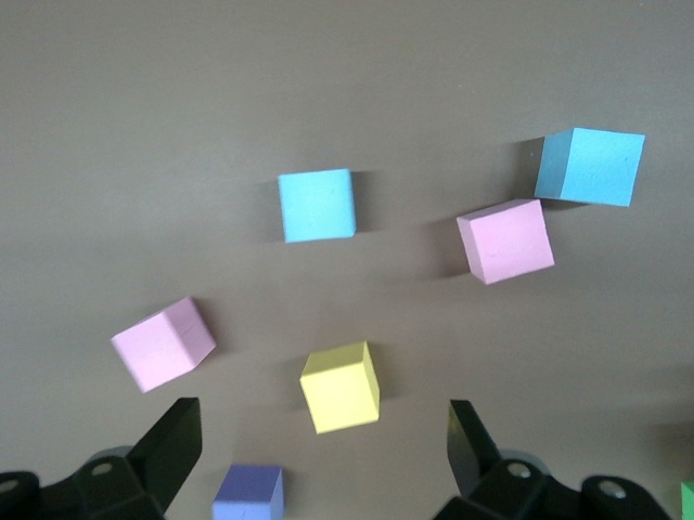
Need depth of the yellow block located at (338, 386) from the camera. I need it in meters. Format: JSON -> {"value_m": 0.398}
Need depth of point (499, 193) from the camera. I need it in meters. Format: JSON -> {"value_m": 0.418}
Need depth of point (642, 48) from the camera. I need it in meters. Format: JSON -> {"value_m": 0.388}
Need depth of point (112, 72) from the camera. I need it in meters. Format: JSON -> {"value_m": 0.415}
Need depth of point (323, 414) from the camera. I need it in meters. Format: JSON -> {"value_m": 0.404}
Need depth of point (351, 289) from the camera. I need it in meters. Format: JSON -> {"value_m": 0.443}
